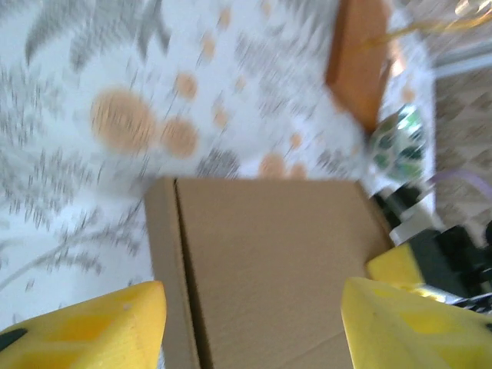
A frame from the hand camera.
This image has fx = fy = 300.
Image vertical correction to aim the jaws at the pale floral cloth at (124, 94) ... up
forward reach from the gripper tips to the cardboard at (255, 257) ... 7.3 cm
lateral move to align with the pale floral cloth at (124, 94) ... 8.1 cm left
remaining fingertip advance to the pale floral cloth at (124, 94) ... 12.6 cm
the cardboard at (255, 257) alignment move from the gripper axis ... 0.2 cm right, then 4.6 cm down
